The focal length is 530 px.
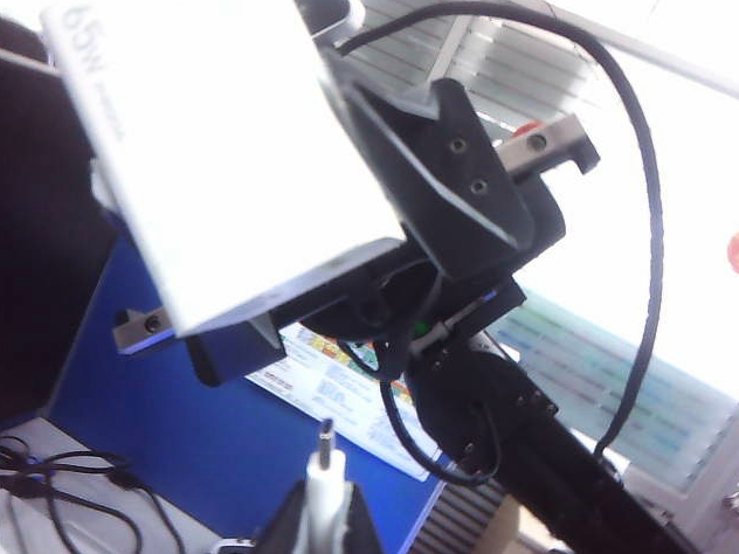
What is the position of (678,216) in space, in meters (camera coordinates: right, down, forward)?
(0.983, -0.192, 1.682)

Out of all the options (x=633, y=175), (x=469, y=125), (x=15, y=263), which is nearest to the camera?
(x=469, y=125)

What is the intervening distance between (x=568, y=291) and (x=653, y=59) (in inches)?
30.55

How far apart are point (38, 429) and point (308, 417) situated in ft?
1.444

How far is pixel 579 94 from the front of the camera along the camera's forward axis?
5.696 feet

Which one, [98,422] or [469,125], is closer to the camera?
[469,125]

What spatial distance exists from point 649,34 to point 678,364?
110.3 centimetres

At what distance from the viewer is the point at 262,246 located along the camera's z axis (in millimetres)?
86

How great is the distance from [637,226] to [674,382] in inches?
20.56

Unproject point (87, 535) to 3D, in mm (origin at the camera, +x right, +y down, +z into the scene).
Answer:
(-360, 330, 684)

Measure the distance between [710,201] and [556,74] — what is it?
0.634 metres

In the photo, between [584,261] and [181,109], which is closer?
[181,109]

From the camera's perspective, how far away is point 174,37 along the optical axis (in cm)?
9.0

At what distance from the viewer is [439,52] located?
1857mm

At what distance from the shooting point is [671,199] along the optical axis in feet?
5.521

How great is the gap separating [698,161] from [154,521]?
175.6cm

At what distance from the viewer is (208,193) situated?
8.7 centimetres

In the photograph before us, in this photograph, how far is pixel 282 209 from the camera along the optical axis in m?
0.086

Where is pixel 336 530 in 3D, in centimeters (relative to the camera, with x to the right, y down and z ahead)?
(-0.6, 4.2, 8.9)

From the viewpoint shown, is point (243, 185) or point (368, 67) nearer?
point (243, 185)

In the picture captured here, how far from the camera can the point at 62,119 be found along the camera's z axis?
0.424 m

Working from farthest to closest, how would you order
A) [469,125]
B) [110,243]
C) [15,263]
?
[110,243]
[15,263]
[469,125]

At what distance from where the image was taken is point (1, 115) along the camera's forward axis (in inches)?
14.79
